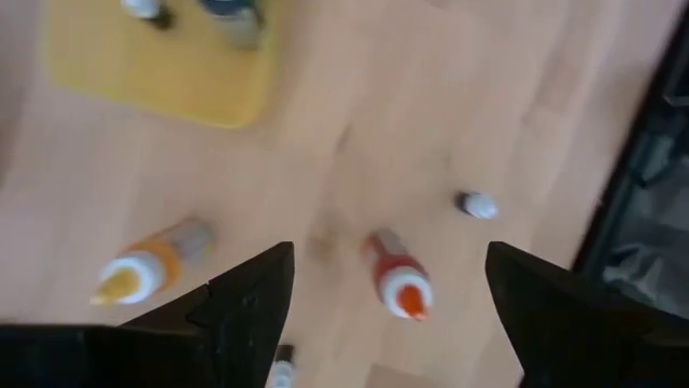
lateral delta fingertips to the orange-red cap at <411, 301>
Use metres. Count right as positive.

+0.027

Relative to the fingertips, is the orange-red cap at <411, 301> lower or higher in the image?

lower

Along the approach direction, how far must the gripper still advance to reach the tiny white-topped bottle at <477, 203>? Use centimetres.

17.6

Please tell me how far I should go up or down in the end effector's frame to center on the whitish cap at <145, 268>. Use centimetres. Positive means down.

+4.8

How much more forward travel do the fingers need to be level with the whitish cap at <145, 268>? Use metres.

0.071

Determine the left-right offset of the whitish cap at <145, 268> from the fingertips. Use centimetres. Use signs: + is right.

-12.3

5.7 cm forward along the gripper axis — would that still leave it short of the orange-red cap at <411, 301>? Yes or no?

yes

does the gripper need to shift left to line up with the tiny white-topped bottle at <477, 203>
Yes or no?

no

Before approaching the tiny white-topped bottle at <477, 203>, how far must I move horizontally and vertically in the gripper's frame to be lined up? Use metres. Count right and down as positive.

(+0.098, +0.048)

